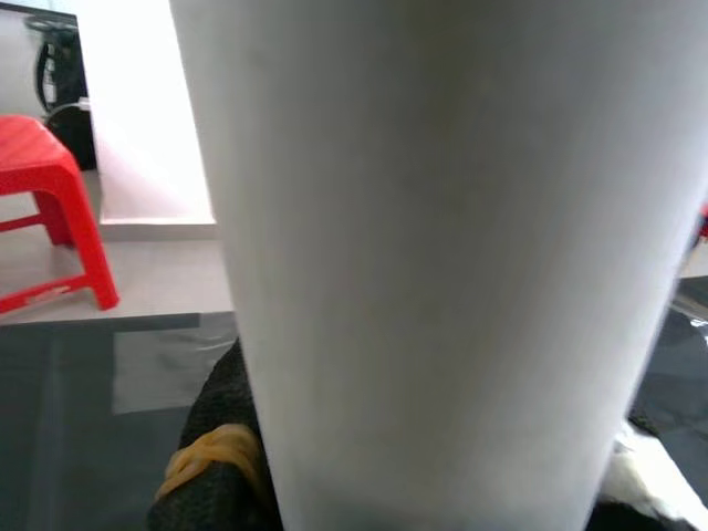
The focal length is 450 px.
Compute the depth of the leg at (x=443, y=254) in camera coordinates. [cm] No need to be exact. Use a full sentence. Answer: Relative to the camera, the leg at (x=443, y=254) sits at a depth of 5 cm.
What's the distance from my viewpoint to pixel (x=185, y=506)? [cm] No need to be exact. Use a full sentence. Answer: Measured from the camera, pixel (x=185, y=506) is 7 cm away.
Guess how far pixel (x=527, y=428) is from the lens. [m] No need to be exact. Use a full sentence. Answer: Seen from the camera, pixel (x=527, y=428) lies at a depth of 0.06 m.
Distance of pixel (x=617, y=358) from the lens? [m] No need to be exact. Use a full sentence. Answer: Looking through the camera, pixel (x=617, y=358) is about 0.06 m away.
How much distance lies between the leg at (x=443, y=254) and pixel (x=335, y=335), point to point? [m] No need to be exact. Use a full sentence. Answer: The actual distance between the leg at (x=443, y=254) and pixel (x=335, y=335) is close to 0.02 m.
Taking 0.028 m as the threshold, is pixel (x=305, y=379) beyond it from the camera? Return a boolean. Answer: True
